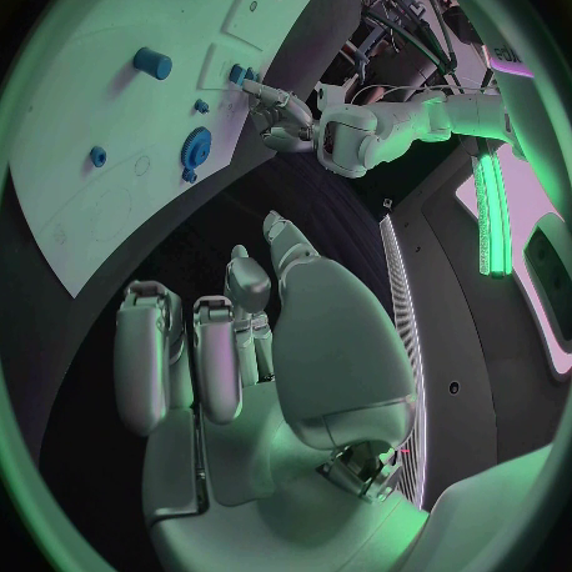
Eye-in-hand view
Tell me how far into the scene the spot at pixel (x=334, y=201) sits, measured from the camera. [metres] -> Depth: 1.70 m.
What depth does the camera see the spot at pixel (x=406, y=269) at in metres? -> About 2.04 m from the camera.
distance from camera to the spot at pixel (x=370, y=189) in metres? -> Somewhere near 2.63 m.
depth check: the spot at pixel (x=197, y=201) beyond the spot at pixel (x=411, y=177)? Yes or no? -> No
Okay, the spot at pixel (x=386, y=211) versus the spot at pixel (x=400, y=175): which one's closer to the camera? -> It looks like the spot at pixel (x=400, y=175) is nearer.
